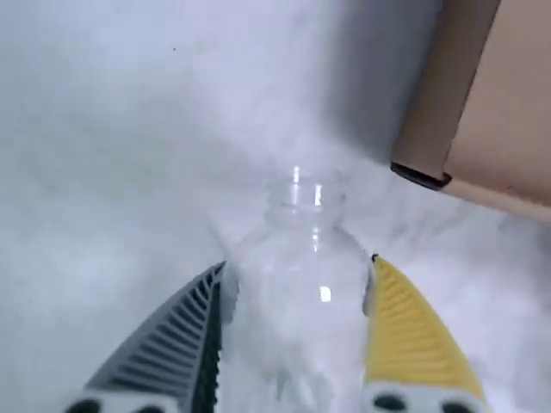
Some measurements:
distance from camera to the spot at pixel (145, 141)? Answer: The camera is 16.8 cm from the spot at pixel (145, 141).
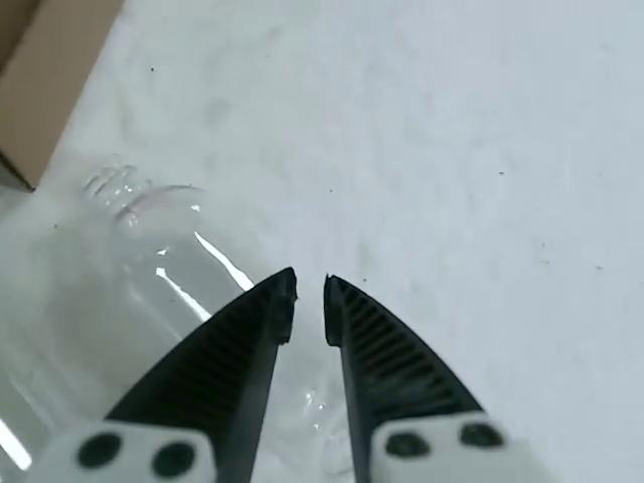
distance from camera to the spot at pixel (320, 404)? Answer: The camera is 16.2 cm from the spot at pixel (320, 404).
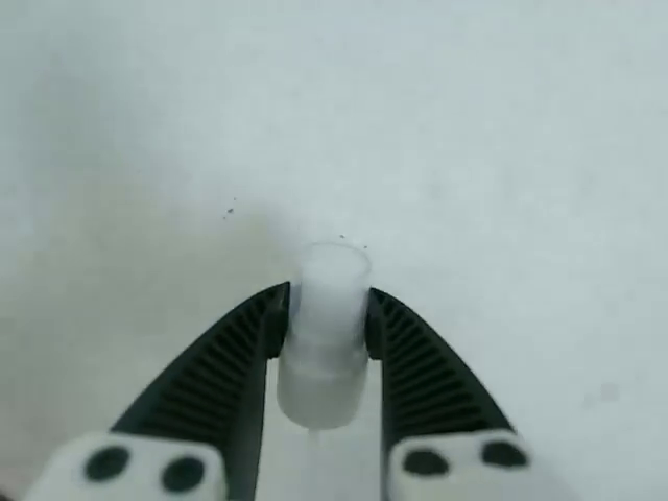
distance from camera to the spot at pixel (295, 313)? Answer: The camera is 13.2 cm from the spot at pixel (295, 313).
